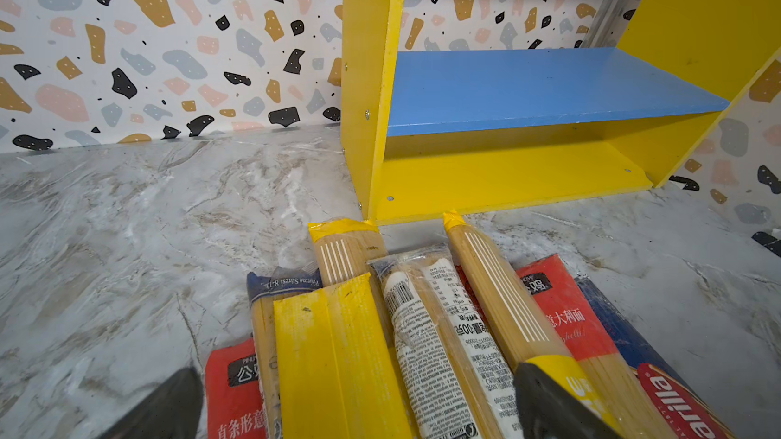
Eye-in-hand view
Q: Is the dark blue Barilla box at [687, 402] closest to the left or right edge of the photo?
A: Right
Q: Does the right side of the frame lie nearer to the dark blue Barilla box at [687, 402] than the left side does?
A: Yes
